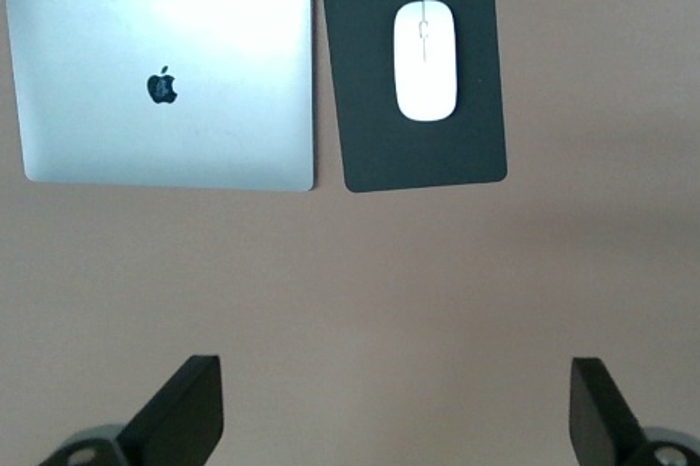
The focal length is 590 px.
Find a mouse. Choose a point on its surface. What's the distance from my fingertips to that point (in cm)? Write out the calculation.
Where the fingertips would meet: at (395, 387), depth ≈ 16.4 cm
Mouse: at (425, 61), depth ≈ 55.8 cm
Forward = object depth - fingertip depth = 55.8 - 16.4 = 39.4 cm
Right of the fingertips ≈ 0.4 cm
Down from the fingertips ≈ -15.8 cm
Straight-line distance = sqrt(forward^2 + right^2 + down^2) = sqrt(39.4^2 + 0.4^2 + (-15.8)^2) = 42.5 cm
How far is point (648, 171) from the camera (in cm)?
58.7
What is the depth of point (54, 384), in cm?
66.2
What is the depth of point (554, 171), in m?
0.591
